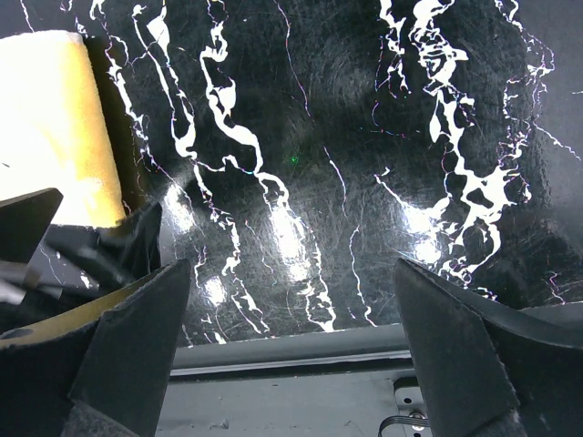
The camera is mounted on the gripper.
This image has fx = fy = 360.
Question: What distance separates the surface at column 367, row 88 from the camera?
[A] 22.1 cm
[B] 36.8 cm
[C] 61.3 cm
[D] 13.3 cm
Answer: A

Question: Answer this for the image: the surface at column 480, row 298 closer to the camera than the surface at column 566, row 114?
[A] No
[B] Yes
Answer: B

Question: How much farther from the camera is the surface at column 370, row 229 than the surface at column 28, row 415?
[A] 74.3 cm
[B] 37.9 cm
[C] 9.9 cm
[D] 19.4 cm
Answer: D

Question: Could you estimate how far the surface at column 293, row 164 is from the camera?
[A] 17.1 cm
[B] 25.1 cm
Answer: B

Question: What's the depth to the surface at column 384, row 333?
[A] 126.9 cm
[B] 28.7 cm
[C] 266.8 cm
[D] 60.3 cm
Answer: B

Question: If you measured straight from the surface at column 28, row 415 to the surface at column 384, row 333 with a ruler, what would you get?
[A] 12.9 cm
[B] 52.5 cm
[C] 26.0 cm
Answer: C

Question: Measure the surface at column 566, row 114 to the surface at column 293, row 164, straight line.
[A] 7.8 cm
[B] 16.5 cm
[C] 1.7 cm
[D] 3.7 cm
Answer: B

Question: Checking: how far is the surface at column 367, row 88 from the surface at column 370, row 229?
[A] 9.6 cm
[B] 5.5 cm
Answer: A

